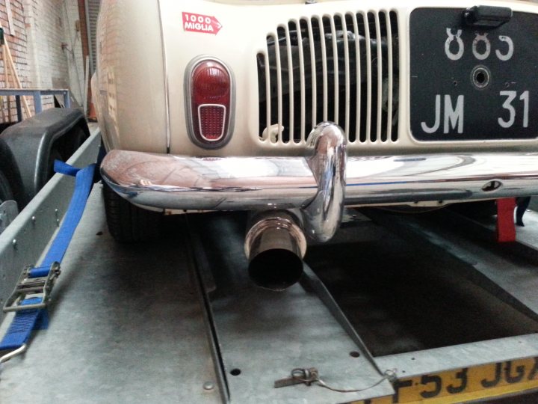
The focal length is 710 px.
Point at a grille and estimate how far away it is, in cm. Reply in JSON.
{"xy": [330, 77], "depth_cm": 119.2}
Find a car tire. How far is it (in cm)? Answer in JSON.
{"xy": [130, 219], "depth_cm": 144.0}
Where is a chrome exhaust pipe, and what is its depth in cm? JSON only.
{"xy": [275, 251], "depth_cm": 107.0}
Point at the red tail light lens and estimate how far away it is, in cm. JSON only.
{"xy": [210, 102], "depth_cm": 113.0}
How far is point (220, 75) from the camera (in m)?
1.121
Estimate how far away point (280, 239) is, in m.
1.055
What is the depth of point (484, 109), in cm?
124.2
